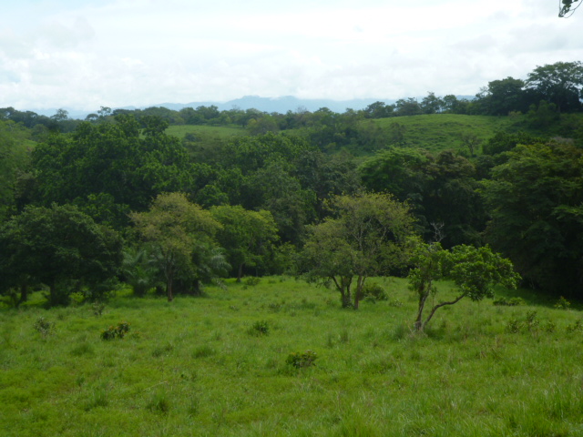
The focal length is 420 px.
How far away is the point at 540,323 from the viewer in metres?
13.6

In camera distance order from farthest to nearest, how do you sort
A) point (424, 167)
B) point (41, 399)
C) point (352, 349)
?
point (424, 167) → point (352, 349) → point (41, 399)

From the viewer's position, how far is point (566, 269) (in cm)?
2712

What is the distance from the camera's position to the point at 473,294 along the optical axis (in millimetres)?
12734

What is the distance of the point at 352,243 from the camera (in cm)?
2212

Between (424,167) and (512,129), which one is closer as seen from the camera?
(424,167)

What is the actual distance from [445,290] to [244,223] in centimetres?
1657

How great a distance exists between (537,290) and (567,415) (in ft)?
91.6

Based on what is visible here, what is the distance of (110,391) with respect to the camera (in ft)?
30.8

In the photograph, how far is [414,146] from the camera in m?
69.6

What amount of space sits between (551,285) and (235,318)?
21166 millimetres

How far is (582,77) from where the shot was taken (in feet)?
261

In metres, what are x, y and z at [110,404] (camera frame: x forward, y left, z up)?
(8.77, 3.75, -3.86)

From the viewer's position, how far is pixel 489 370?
8859 millimetres

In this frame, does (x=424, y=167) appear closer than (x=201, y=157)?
Yes

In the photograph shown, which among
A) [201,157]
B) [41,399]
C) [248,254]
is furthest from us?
[201,157]

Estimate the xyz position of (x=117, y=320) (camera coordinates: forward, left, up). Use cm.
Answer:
(1825, 749, -439)

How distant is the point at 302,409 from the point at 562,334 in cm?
823

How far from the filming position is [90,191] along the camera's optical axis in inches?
1486

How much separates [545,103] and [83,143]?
73.4 metres

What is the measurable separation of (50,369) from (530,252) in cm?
2727

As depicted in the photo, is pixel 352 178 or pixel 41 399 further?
pixel 352 178

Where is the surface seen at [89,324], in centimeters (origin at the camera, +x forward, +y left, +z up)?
(1706, 814, -428)
